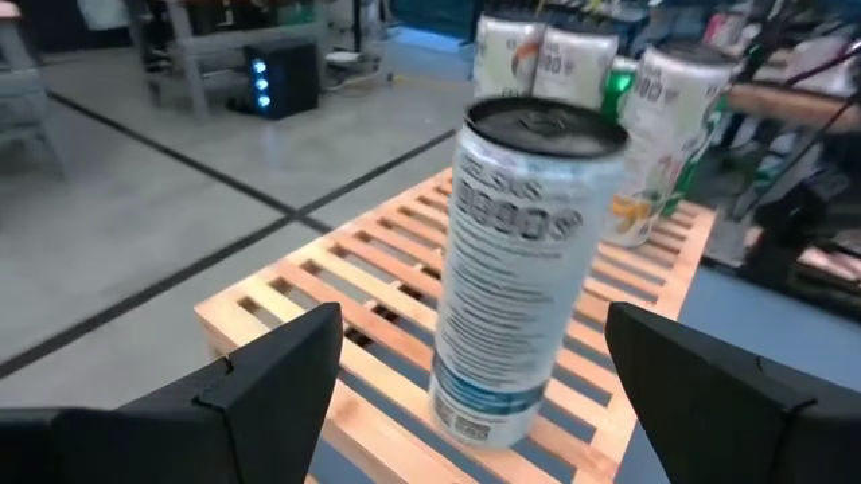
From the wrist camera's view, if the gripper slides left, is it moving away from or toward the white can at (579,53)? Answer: away from
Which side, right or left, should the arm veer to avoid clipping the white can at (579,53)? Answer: left
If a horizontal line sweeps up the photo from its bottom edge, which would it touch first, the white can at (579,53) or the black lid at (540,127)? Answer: the black lid
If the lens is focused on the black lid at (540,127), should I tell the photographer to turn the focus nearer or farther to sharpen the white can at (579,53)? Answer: farther
